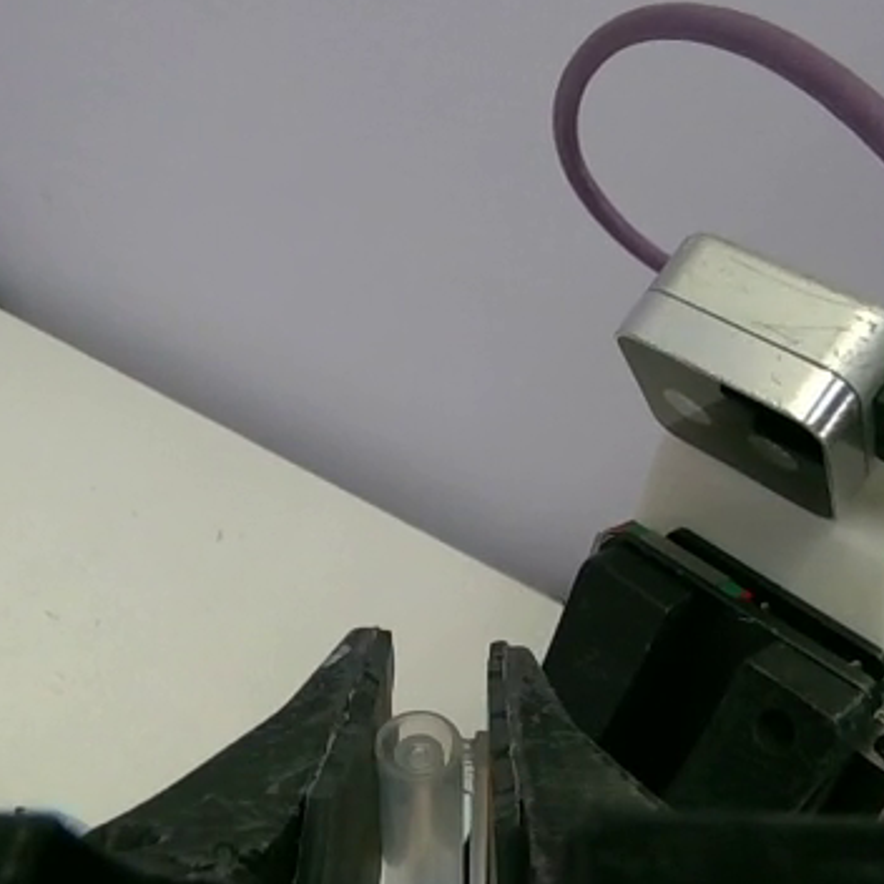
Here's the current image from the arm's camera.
> What about the pen seen at (420, 744), within 0.047m of the jaw tips? Yes or no?
yes
